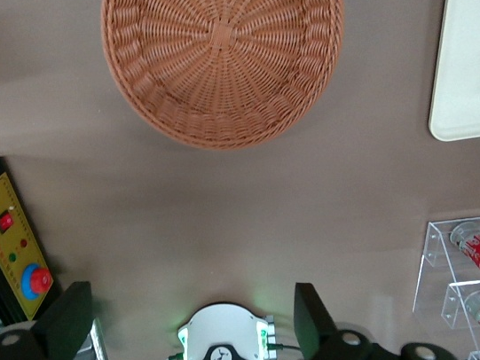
After going 0.5 m forward, am I still short of the round reddish-brown basket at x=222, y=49? (yes/no)
Answer: No.
Please report the left/right offset of the round reddish-brown basket from the gripper. I need it in m.
Answer: 0.015 m right.
In the robot's wrist image, does the tool tip move up or down to aim at the round reddish-brown basket?
Answer: Up.
